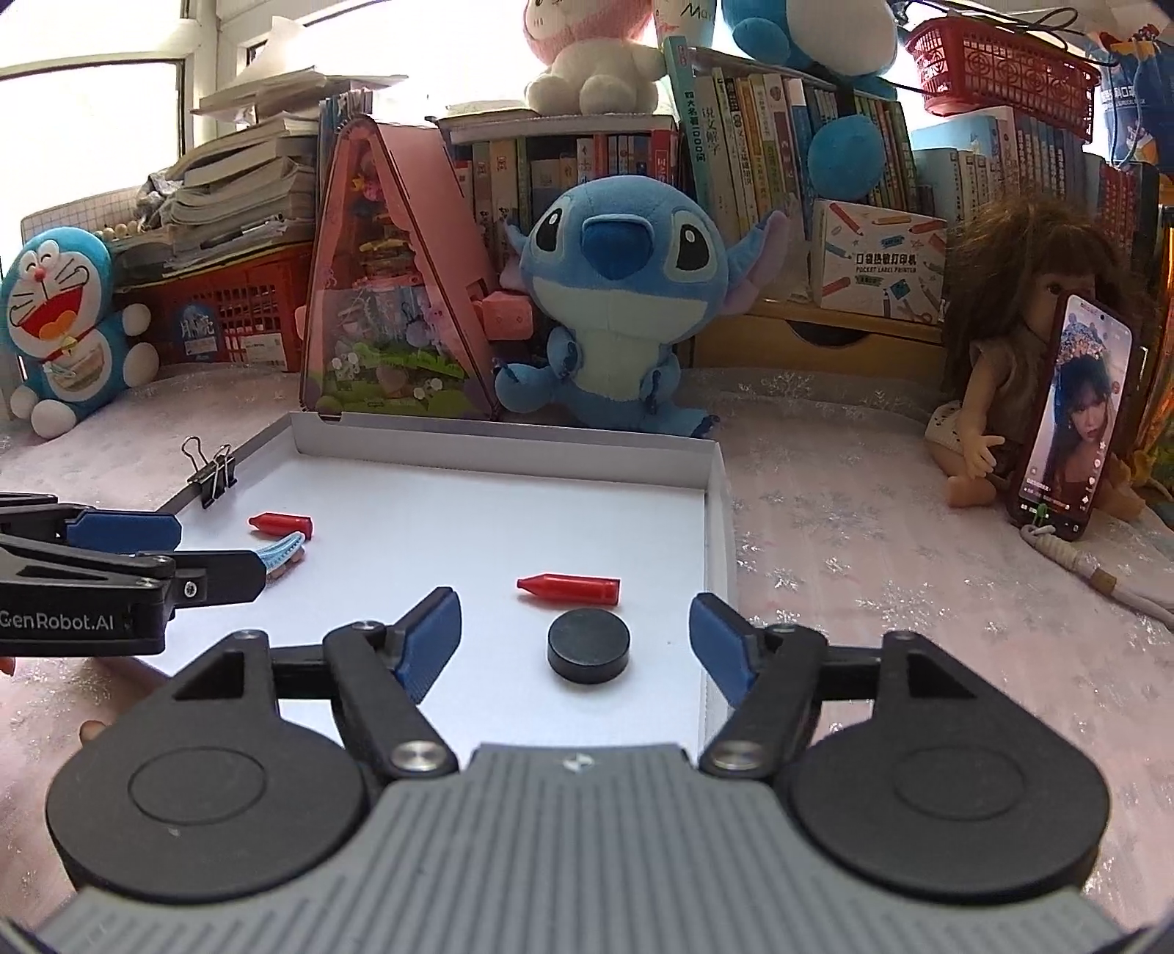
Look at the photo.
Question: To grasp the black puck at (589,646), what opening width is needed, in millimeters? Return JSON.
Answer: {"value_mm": 32}

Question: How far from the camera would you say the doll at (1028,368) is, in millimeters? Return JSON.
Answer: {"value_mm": 298}

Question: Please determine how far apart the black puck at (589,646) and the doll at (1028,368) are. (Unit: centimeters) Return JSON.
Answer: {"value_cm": 36.9}

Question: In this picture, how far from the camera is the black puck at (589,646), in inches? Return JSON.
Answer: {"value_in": 8.0}

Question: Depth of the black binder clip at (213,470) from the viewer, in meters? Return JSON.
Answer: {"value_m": 0.280}

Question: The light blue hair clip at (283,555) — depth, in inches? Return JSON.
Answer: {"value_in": 9.7}

